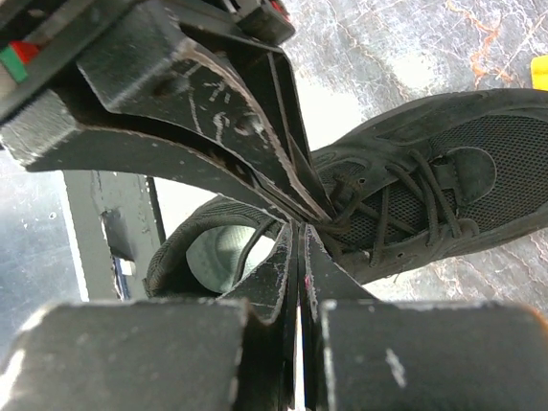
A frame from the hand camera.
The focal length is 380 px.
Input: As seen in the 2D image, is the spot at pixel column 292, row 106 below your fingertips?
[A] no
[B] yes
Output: A
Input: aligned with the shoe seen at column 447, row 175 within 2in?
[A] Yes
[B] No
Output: B
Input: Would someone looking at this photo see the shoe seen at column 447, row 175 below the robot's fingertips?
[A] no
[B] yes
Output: A
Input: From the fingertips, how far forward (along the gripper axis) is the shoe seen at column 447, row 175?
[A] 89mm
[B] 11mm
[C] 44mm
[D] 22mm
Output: C
